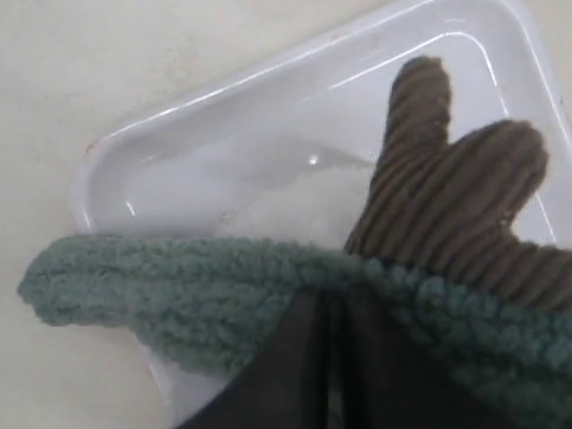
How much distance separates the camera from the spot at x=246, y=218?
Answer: Estimated at 24 centimetres.
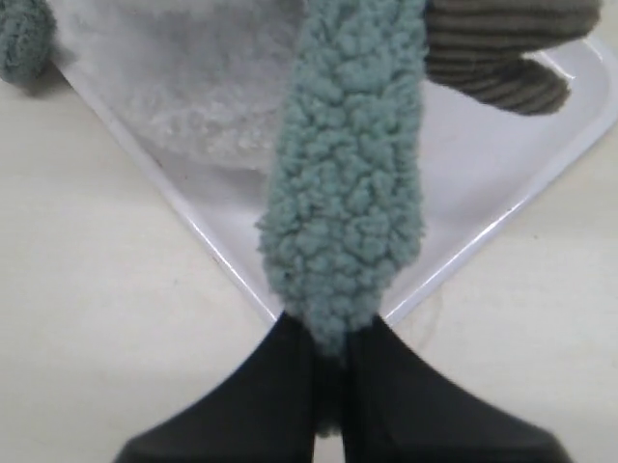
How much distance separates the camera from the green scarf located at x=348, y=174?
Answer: Estimated at 9 centimetres.
